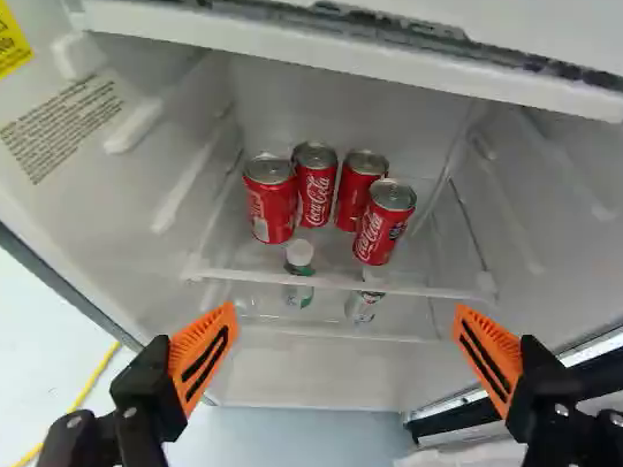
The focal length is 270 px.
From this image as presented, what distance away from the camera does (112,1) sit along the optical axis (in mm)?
154

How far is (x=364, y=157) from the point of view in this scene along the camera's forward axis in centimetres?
34.2

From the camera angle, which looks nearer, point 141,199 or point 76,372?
point 141,199

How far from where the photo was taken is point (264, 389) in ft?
1.901

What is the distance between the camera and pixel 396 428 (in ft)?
1.834

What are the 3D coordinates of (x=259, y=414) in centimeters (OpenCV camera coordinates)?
(-10.9, 38.4, 57.0)

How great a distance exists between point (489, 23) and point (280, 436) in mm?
684

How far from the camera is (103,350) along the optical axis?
2.121 feet

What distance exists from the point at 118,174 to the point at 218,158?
0.623 ft

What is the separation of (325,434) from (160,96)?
2.076 ft

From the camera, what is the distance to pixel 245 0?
0.512 feet

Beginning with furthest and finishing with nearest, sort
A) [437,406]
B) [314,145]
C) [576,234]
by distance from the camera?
[437,406] → [314,145] → [576,234]

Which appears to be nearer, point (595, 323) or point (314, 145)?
point (595, 323)

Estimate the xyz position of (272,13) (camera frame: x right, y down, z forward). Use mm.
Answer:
(-20, -117, 156)

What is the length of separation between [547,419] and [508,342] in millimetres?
40

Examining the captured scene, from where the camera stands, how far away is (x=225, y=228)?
1.426 feet

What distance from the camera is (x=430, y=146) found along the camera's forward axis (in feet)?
1.542

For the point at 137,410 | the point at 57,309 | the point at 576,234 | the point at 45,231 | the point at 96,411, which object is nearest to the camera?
the point at 137,410

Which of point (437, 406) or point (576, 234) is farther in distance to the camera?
point (437, 406)

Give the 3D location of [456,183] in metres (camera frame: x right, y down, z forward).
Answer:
(0.259, -0.089, 0.471)

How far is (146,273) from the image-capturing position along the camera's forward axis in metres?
0.269

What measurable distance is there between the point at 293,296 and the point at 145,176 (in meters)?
0.285

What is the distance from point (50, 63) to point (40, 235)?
3.59 inches
